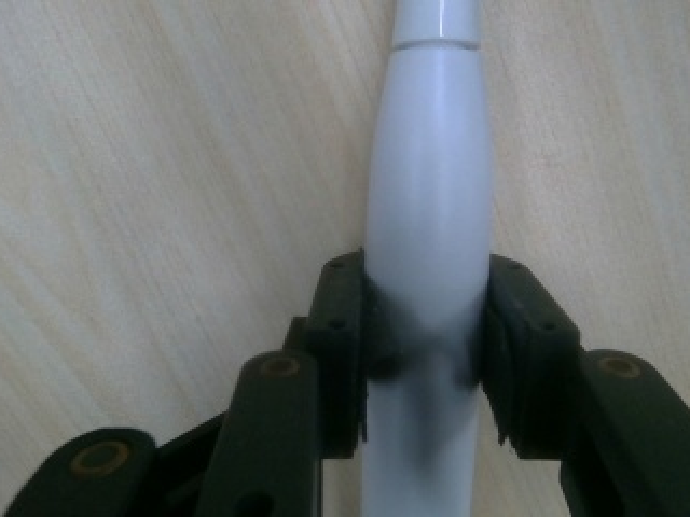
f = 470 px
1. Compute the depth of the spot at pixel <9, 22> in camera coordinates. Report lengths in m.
Roughly 0.100m from the viewpoint.
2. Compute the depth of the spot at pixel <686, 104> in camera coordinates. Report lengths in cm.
The spot at pixel <686, 104> sits about 9.6cm away.
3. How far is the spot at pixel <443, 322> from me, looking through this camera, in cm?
Close to 8.2cm.
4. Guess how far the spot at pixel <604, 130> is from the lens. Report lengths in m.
It's about 0.099m away.
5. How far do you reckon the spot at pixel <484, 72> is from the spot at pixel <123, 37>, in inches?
About 2.9in.
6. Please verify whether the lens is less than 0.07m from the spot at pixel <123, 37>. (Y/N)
N
